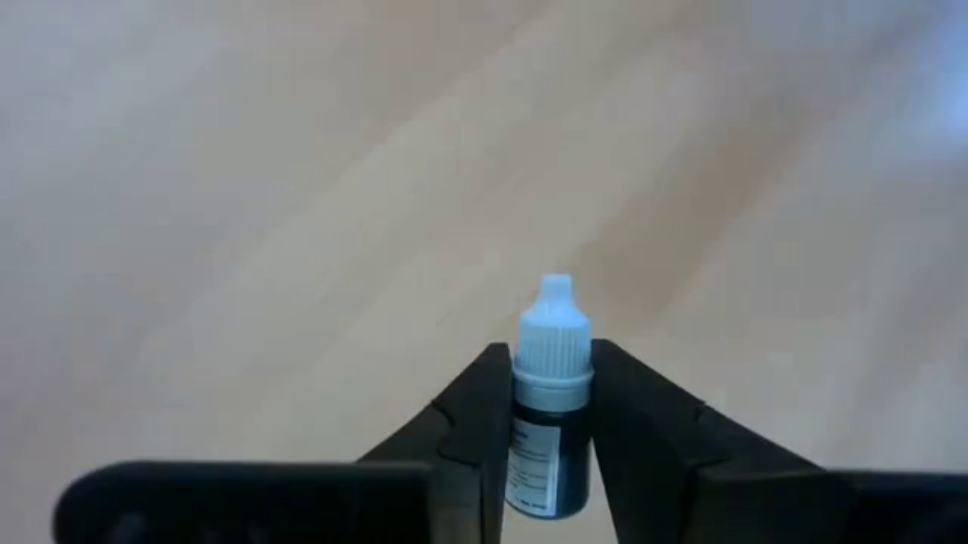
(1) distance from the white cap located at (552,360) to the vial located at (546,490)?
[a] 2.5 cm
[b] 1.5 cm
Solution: [a]
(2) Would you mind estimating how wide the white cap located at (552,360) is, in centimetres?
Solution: 1.4 cm
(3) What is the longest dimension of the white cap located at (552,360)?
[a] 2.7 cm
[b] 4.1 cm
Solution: [a]
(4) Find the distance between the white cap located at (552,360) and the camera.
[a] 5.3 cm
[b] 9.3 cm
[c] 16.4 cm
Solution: [b]
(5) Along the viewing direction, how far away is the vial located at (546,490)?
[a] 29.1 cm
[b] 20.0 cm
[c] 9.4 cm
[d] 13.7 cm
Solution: [c]
